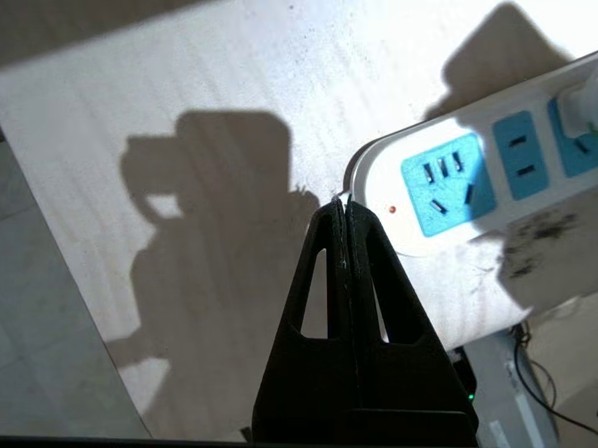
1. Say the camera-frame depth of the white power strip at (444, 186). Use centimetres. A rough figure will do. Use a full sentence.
Measured from the camera, the white power strip at (444, 186) is 19 cm away.
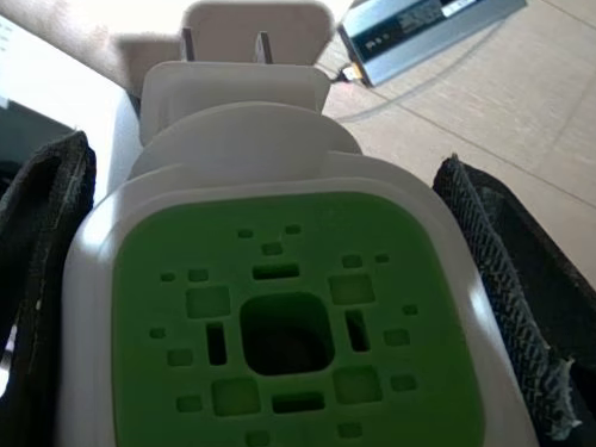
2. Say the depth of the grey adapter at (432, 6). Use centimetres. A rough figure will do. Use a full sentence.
Measured from the camera, the grey adapter at (432, 6) is 94 cm away.
